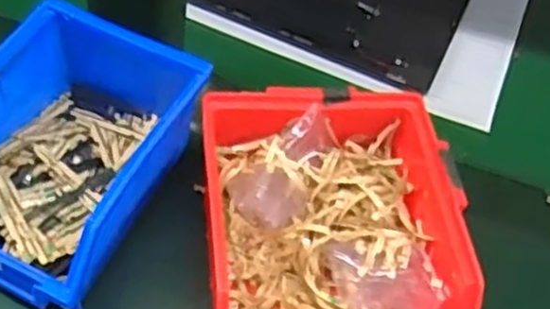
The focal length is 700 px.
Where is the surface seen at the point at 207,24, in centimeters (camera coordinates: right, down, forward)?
(-4.6, -8.9, 47.6)

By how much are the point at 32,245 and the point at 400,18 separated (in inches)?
12.74

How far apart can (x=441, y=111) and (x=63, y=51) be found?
0.252 meters

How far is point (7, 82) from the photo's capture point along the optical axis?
36.7 centimetres

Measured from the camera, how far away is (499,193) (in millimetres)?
435

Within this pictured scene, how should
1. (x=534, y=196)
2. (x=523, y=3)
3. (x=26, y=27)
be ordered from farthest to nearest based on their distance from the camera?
(x=523, y=3) → (x=534, y=196) → (x=26, y=27)

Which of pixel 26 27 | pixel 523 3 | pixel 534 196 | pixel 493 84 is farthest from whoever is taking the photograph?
pixel 523 3

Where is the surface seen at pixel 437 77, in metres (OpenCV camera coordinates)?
(0.113, -0.054, 0.506)

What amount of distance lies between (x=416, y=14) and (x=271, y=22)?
0.112 m

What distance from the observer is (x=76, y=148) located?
0.398m

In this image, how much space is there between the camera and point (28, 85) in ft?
1.272

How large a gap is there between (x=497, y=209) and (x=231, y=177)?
0.162 metres

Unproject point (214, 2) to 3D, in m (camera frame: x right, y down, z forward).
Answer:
(-0.046, -0.114, 0.523)

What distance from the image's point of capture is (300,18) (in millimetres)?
525

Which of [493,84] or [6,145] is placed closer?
[6,145]

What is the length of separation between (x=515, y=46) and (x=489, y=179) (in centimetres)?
15.1

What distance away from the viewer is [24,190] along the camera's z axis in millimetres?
371

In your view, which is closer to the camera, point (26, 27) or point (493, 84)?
point (26, 27)

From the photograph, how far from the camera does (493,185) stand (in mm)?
439

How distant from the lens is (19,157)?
1.243ft

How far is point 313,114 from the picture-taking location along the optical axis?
379 millimetres

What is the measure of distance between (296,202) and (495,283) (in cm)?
11.9

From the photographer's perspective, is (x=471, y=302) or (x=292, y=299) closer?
(x=471, y=302)
